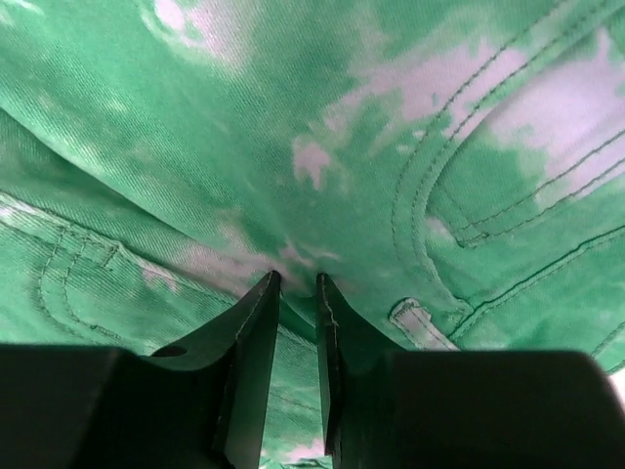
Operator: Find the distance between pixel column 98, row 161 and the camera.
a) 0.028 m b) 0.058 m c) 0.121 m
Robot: c)
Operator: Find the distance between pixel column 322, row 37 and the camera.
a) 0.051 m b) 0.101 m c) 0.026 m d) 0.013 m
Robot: b)
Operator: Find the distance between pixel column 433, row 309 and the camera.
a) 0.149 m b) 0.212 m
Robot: a)
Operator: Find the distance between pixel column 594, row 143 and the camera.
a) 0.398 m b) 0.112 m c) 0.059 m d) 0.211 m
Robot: b)
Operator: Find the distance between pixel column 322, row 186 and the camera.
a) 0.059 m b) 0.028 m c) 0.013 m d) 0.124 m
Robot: d)
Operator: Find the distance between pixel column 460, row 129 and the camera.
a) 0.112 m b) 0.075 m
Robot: a)
